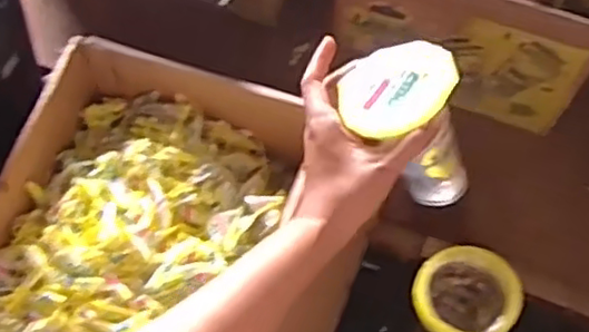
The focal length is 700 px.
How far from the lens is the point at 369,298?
26.32 inches

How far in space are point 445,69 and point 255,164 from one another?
0.821 ft

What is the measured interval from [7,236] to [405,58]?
35.3 centimetres

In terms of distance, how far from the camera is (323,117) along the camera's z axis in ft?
1.530

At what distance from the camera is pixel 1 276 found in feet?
1.850

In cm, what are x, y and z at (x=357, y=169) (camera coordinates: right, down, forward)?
(4.0, 0.3, 45.6)

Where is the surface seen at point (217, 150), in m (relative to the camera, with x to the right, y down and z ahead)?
(-0.071, -0.013, 0.631)

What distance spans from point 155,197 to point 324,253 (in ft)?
0.619

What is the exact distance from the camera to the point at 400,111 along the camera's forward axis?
462 millimetres

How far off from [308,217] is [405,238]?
0.262 metres

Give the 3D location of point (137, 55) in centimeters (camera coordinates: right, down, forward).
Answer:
(-15.2, -10.5, 67.2)

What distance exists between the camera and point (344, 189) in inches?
17.87

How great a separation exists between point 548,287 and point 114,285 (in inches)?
15.77

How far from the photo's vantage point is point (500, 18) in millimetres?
663

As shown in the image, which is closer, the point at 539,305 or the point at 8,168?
the point at 8,168

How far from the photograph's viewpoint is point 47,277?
529 millimetres

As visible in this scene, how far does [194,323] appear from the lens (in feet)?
1.293

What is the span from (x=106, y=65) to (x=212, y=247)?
0.211 m

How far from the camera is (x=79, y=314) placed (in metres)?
0.515
